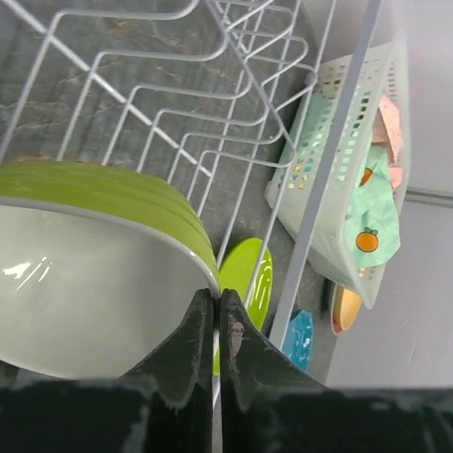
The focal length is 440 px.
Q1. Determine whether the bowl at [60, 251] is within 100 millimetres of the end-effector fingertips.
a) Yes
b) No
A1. a) Yes

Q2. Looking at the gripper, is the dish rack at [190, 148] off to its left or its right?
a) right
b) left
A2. b) left

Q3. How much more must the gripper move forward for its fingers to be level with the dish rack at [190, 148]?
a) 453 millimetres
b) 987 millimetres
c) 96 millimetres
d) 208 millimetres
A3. d) 208 millimetres

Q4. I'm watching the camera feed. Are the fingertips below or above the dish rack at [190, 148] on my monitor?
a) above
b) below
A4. b) below

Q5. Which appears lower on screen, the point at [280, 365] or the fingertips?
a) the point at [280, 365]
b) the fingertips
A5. a) the point at [280, 365]

